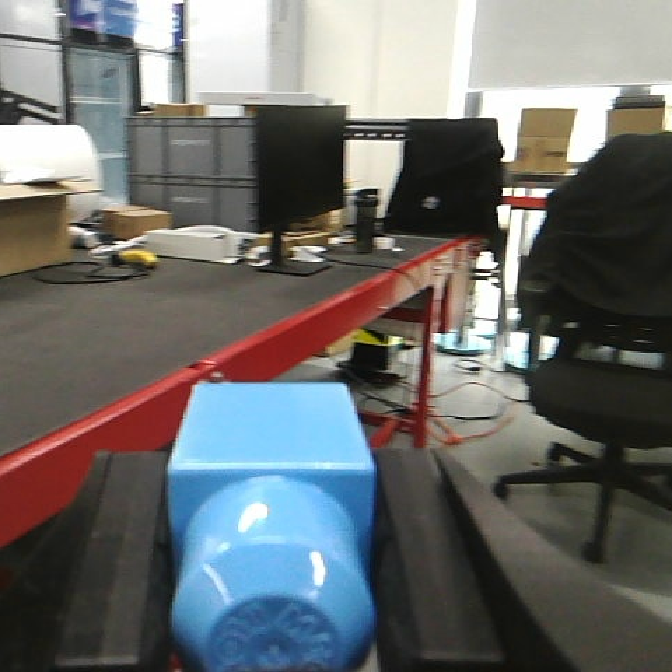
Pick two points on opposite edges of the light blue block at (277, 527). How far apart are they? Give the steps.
Real size ≈ 2.9 cm
Edge pixels: (170, 527), (373, 527)
Size in the image = 373 - 170 = 203 px
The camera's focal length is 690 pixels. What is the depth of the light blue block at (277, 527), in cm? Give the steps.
Depth = focal length · real size / size in the image = 690 · 2.9 / 203 = 9.9 cm
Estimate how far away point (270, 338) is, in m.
1.30
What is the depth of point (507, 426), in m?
3.62
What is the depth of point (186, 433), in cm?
10.9
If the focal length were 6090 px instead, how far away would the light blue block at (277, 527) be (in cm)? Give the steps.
Depth = focal length · real size / size in the image = 6090 · 2.9 / 203 = 87.0 cm
